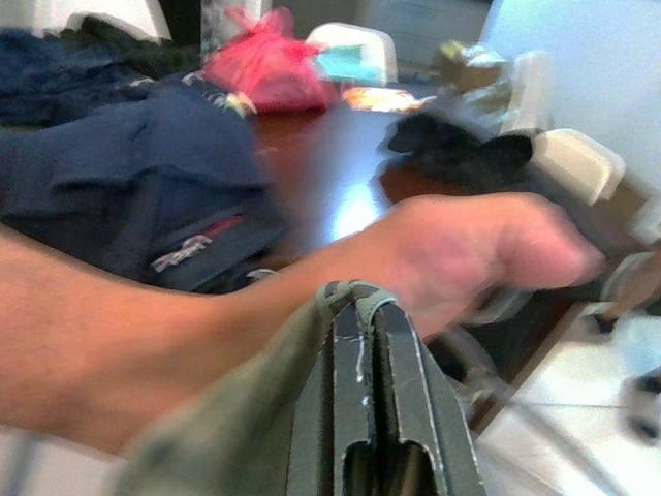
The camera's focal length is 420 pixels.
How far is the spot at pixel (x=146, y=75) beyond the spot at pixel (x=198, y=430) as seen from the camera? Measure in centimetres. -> 37.7 cm
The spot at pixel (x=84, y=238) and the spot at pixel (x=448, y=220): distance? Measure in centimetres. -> 31.0 cm
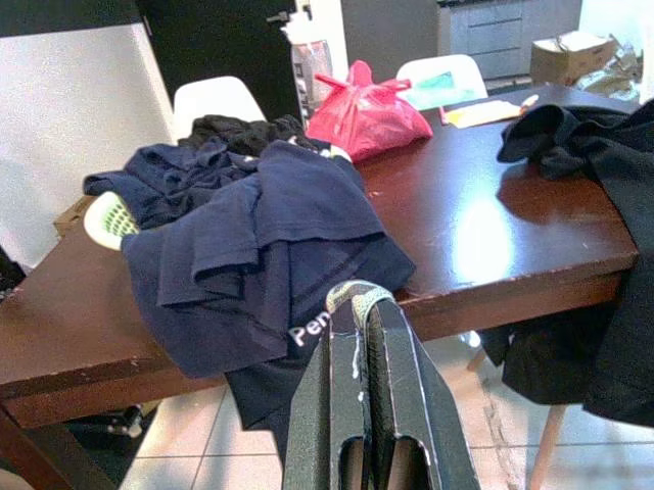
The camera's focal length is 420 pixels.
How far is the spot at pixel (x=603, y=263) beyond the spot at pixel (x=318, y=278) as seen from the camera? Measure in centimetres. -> 5.7 cm
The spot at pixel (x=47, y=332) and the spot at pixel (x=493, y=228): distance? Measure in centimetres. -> 50.4 cm
